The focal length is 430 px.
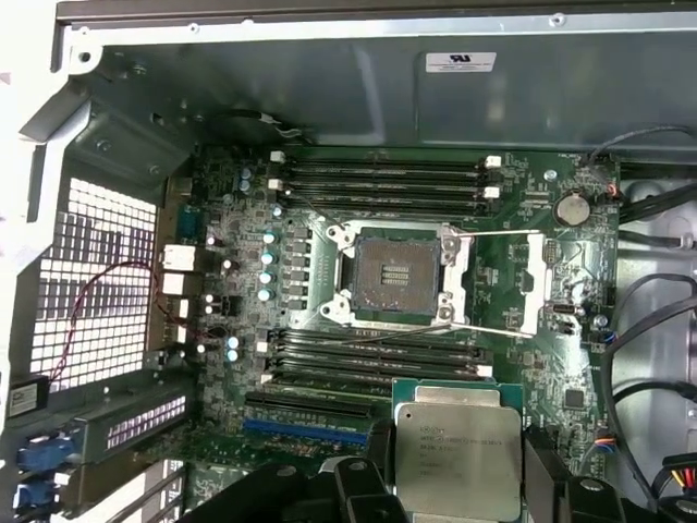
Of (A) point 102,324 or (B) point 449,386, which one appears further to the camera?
(A) point 102,324

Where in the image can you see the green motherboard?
(523, 274)

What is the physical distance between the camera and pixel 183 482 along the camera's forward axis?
289 millimetres

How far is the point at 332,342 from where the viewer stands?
279 mm

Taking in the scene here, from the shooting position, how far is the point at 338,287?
27.9cm

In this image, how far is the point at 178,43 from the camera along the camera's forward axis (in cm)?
16.8

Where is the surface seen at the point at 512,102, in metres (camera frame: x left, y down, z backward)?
(-0.081, -0.081, -0.209)

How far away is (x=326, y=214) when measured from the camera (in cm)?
28.5

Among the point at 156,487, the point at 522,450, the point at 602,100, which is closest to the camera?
the point at 522,450

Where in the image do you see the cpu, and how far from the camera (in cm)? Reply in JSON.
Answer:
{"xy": [457, 459], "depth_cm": 14.2}

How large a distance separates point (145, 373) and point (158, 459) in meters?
0.055

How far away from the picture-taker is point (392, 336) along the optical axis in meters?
0.269

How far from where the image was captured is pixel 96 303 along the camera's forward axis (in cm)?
22.6

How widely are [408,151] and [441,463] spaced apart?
7.62 inches

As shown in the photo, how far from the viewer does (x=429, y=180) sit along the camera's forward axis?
0.887ft

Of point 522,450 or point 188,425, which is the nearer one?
point 522,450

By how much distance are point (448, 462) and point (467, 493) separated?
11mm

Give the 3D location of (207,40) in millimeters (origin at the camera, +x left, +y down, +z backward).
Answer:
(54, -88, -165)

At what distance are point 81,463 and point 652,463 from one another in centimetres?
31.1
